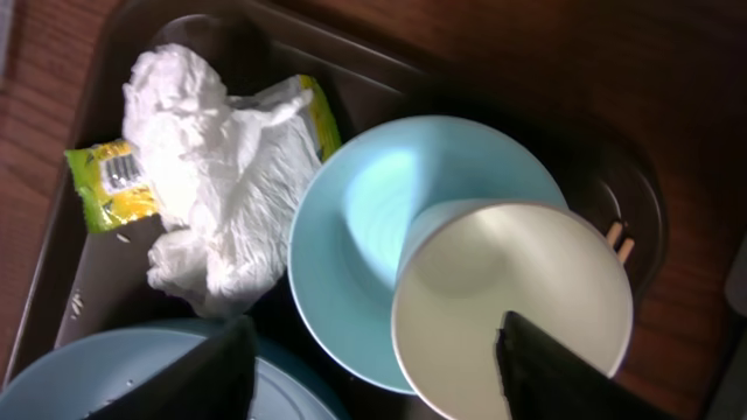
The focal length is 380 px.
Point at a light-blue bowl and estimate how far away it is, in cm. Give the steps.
Position in the image: (426, 161)
Opposite edges: (317, 341), (492, 129)
Apparent span = √((492 − 317)² + (341 − 129)²) = 275 px
Real span ≈ 11.5 cm
Distance = focal length × real span ÷ apparent span = 380 × 11.5 ÷ 275 = 15.9 cm
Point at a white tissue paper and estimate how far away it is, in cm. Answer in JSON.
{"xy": [229, 162], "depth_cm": 15.2}
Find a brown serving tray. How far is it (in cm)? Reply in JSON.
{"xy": [263, 46], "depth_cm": 19.6}
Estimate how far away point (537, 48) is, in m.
0.19
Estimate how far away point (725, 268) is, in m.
0.20
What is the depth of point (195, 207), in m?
0.15
